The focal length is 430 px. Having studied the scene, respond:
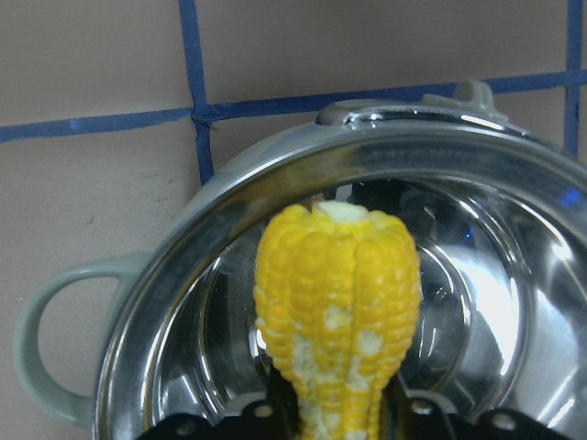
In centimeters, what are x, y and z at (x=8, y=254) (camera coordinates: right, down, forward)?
(-18.8, 2.1, 27.7)

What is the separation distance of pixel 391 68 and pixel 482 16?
6.4 centimetres

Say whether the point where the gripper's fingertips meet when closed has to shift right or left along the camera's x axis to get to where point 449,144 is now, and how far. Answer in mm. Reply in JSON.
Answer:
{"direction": "right", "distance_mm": 40}

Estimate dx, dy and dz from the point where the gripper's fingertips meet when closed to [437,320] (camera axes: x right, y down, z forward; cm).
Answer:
(7.3, 0.3, 9.8)

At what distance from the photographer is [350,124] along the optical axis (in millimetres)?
149

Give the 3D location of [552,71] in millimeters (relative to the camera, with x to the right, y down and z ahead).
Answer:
(163, -95, 270)

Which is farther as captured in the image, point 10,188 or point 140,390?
point 10,188

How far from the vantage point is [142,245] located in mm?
280

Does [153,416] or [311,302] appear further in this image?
[153,416]

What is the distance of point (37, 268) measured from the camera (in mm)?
280

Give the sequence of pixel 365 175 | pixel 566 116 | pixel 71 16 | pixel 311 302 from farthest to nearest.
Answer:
1. pixel 566 116
2. pixel 71 16
3. pixel 365 175
4. pixel 311 302

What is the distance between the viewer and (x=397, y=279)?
115mm

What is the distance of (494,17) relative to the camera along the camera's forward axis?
262 millimetres

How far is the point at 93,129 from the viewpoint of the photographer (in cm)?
26.5

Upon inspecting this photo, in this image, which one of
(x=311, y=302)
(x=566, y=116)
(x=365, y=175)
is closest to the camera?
(x=311, y=302)

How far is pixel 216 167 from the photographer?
27.3cm

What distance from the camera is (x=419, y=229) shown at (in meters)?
0.235

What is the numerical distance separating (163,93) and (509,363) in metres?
0.254

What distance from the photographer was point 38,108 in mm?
261

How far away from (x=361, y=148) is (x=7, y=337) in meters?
0.282

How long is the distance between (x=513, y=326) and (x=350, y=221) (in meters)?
0.161

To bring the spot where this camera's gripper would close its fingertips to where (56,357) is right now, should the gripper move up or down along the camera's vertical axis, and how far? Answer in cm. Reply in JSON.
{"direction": "down", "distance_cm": 3.6}

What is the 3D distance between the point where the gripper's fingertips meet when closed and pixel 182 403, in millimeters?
69

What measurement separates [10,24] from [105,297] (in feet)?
0.582

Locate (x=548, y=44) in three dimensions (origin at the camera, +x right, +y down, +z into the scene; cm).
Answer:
(15.8, -11.2, 26.6)

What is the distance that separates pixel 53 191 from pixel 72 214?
0.062 ft
